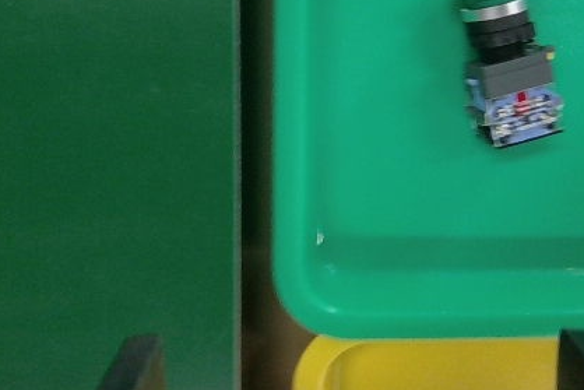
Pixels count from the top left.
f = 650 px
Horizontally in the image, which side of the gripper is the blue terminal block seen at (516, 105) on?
Right
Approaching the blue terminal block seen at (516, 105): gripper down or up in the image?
Up
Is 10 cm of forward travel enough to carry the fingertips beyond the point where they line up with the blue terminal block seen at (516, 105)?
No
